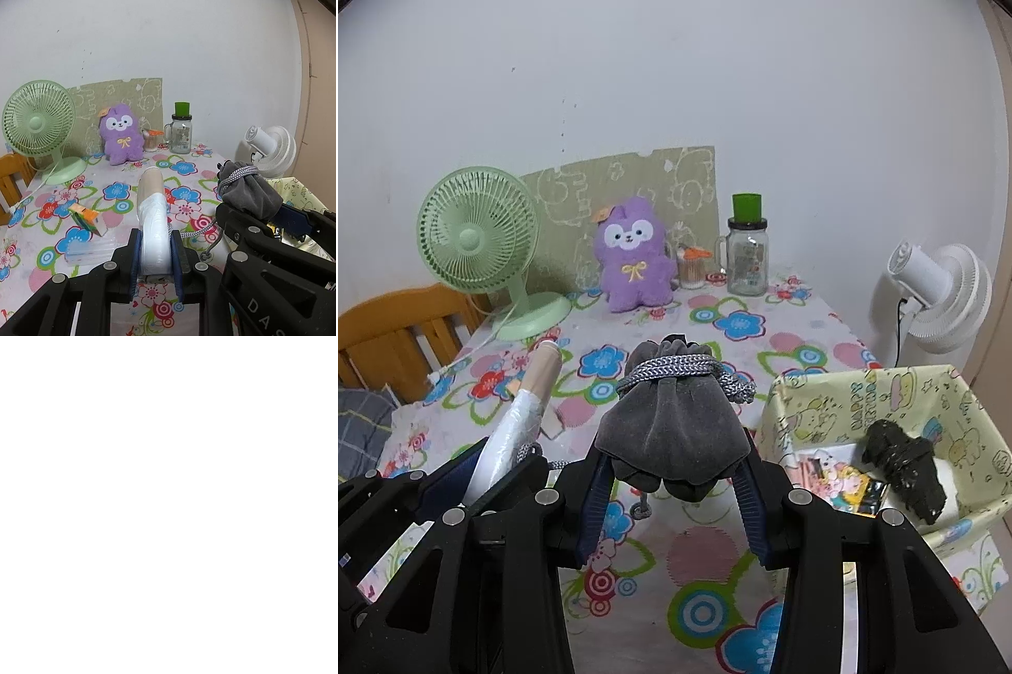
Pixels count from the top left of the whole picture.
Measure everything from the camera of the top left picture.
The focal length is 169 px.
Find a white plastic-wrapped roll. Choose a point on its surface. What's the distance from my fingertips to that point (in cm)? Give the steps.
Where the fingertips would meet: at (153, 234), depth ≈ 13.1 cm
White plastic-wrapped roll: at (153, 226), depth ≈ 11.3 cm
Forward = object depth - fingertip depth = 11.3 - 13.1 = -1.8 cm
Right of the fingertips ≈ 0.0 cm
Down from the fingertips ≈ -1.0 cm
Total distance = √(forward² + right² + down²) = √((-1.8)² + 0.0² + (-1.0)²) = 2.1 cm
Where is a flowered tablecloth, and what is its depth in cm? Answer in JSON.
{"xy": [108, 191], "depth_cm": 43.7}
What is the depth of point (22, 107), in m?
0.290
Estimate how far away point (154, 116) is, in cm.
64.0
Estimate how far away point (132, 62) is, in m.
0.492
